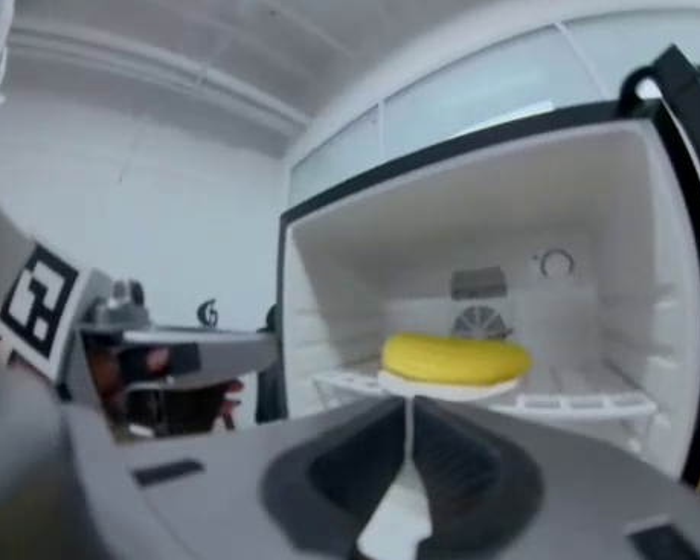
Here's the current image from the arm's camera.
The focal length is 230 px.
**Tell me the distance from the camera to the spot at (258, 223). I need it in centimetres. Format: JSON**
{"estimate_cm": 201.4}

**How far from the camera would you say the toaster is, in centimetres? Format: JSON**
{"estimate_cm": null}

